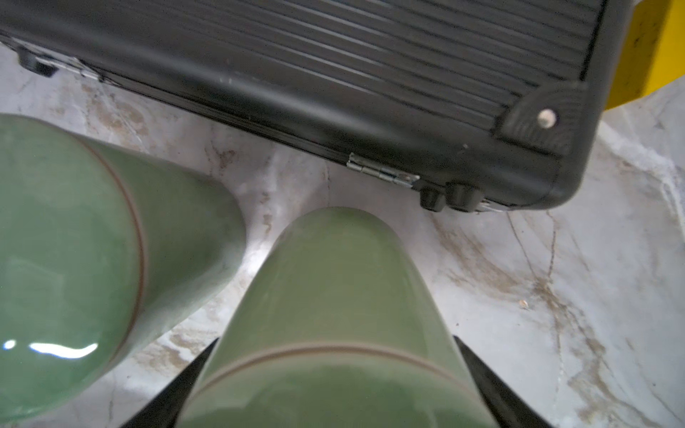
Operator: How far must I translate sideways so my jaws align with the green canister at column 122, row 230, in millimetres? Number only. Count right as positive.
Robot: -58
